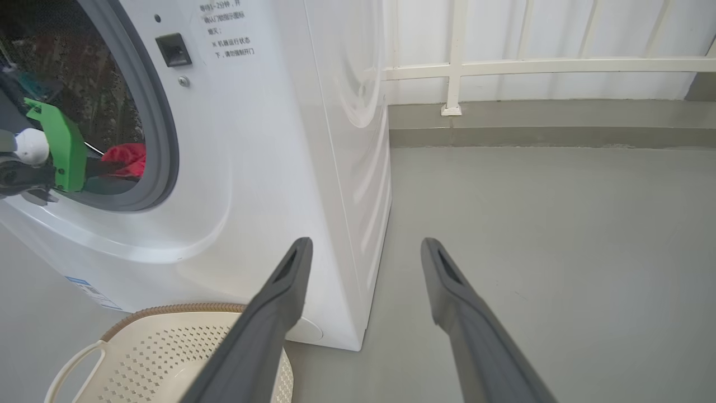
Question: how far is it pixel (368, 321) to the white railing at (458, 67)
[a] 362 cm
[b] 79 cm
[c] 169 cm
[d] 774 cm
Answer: b

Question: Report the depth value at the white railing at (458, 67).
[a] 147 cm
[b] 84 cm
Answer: b

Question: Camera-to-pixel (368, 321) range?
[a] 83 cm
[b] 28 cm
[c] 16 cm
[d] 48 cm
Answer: d

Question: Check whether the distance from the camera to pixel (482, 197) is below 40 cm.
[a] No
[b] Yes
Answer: a

